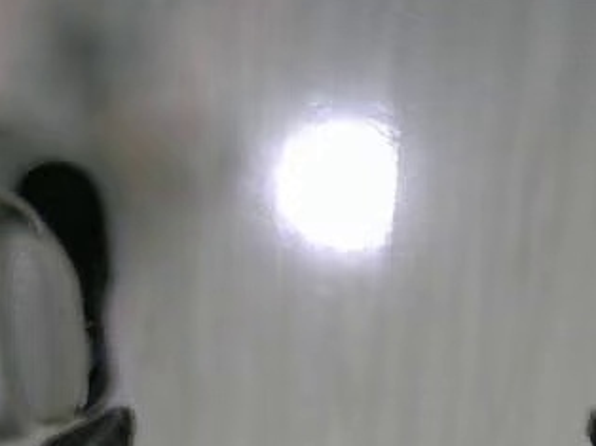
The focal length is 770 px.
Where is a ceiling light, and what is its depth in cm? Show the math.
Position in the image: (336, 181)
Edge pixels: (334, 114), (334, 251)
Apparent size = 251 − 114 = 137 px
Actual size ≈ 10.0 cm
Depth = focal length × actual size ÷ apparent size = 770 × 10.0 ÷ 137 = 56.2 cm
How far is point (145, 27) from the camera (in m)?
0.54
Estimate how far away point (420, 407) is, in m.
0.62
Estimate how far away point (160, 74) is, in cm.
54.9
